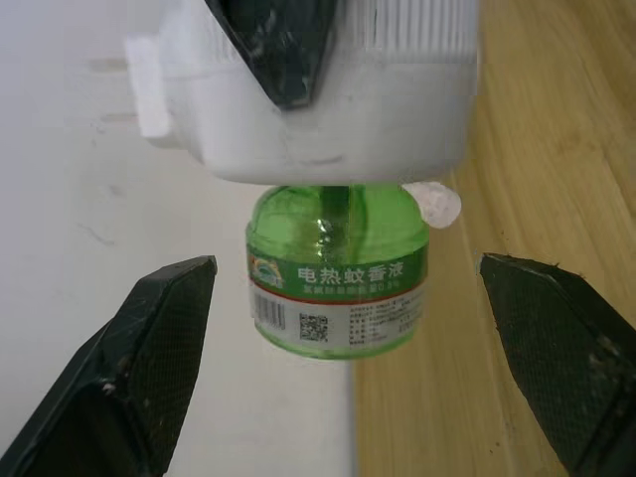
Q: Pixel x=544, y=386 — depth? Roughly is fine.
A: 3 inches.
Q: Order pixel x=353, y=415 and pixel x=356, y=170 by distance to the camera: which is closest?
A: Pixel x=356, y=170.
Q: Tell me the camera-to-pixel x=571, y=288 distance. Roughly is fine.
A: 3 inches.
